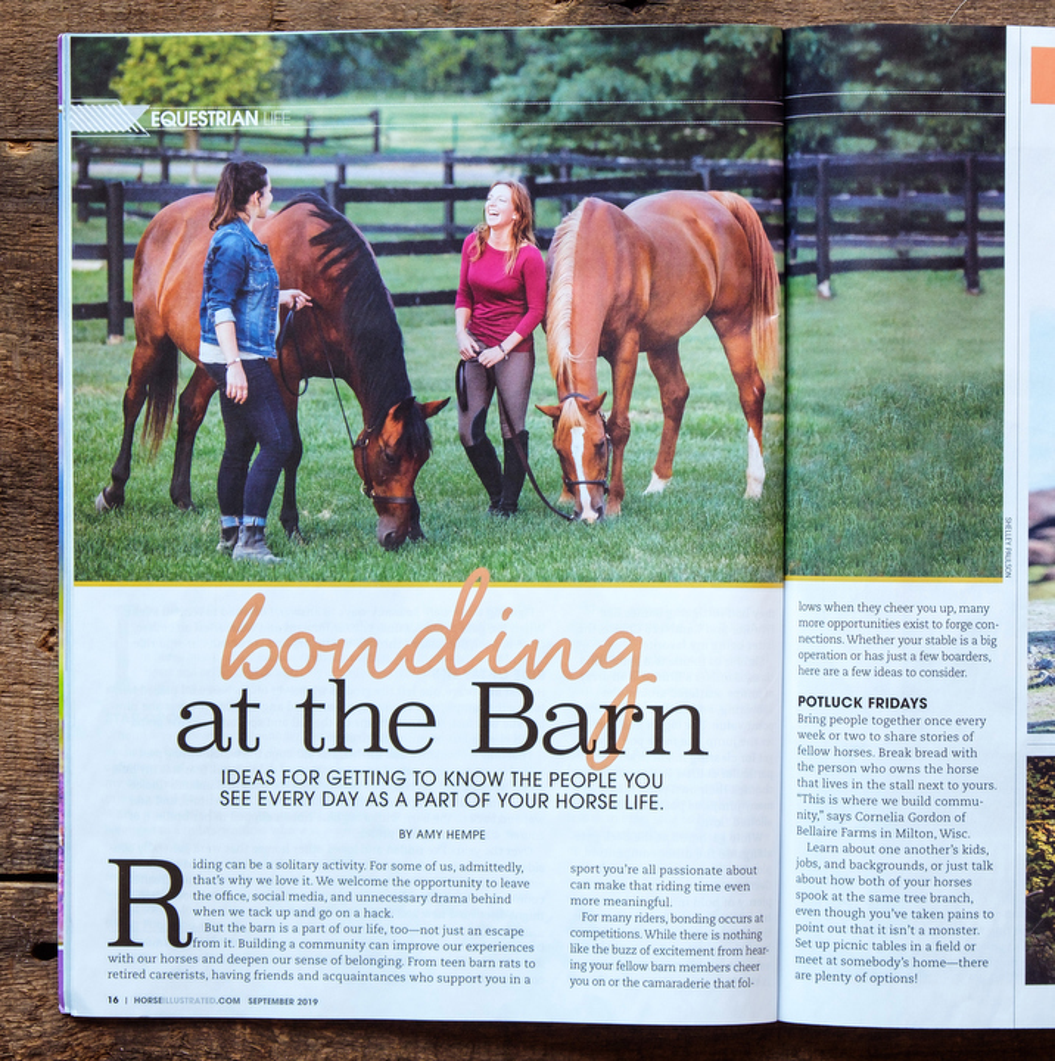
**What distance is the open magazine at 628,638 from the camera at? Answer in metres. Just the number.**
0.355

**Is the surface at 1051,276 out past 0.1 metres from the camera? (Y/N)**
Y

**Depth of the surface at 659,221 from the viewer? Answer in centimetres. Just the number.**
35.9

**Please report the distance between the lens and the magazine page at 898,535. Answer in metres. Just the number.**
0.352

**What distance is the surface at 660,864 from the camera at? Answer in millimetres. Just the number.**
352

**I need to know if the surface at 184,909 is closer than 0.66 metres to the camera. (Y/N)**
Y

